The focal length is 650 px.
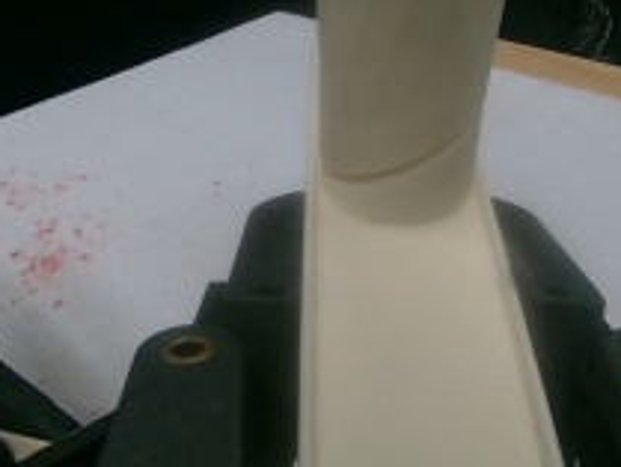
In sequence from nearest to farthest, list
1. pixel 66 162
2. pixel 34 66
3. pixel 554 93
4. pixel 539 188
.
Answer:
pixel 539 188 → pixel 66 162 → pixel 554 93 → pixel 34 66

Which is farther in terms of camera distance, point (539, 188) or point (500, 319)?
point (539, 188)

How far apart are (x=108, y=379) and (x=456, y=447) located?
0.669 ft

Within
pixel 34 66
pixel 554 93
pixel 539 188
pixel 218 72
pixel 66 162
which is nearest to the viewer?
pixel 539 188

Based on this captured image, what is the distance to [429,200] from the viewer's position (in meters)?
0.09

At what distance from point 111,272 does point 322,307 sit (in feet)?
0.77

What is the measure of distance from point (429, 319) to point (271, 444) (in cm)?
2.4

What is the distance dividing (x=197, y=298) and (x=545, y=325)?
0.22 metres

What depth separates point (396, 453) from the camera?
6.8cm

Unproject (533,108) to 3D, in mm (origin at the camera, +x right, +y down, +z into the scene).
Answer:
(143, -80, 407)

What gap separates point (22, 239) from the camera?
0.33 m

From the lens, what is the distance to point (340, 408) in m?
0.07

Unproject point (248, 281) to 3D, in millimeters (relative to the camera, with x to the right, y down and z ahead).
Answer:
(-8, 6, 84)

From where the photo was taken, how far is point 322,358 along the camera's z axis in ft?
0.25

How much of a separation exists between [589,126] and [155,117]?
0.899 ft

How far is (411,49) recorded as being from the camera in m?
0.08

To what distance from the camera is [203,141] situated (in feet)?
1.30

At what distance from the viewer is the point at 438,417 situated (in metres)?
0.07

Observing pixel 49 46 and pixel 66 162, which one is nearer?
pixel 66 162

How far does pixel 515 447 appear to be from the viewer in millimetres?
67

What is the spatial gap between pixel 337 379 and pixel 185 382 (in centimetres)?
1.8

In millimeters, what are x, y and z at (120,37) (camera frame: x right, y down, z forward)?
(-316, -327, 1085)

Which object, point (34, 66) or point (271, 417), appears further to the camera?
point (34, 66)
